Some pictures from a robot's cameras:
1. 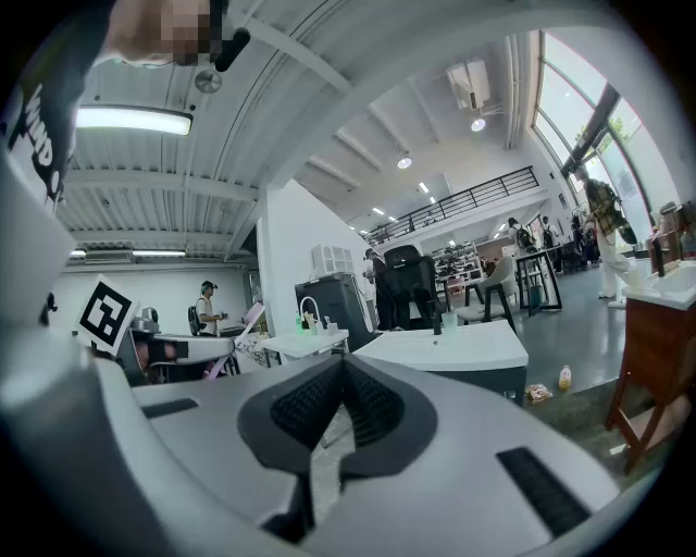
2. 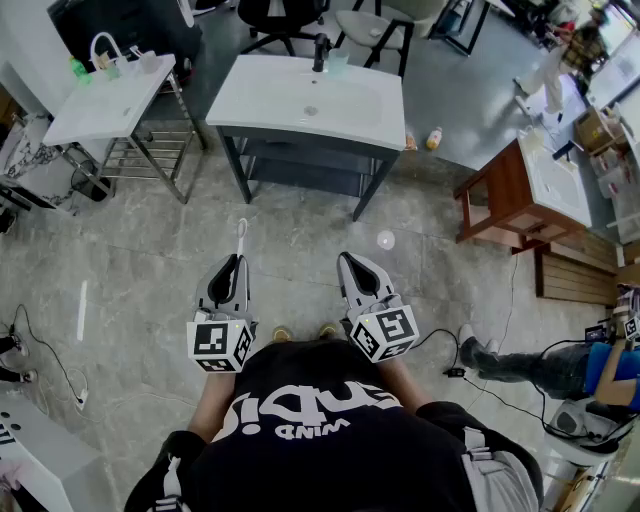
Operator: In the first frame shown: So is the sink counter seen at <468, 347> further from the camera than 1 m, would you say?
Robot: No
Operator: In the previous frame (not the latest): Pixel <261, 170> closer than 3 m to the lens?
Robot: Yes
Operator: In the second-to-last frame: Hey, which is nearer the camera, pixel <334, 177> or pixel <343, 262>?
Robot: Pixel <343, 262>
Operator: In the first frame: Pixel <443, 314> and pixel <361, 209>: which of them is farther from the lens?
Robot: Pixel <361, 209>
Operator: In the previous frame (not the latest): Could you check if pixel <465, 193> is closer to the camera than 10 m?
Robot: Yes
